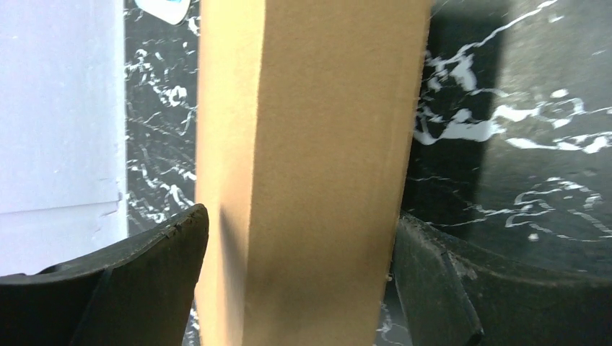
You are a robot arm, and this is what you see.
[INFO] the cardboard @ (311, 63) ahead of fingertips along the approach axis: 1.4 centimeters
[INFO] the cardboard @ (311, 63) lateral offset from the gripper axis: right: 0.6 centimeters
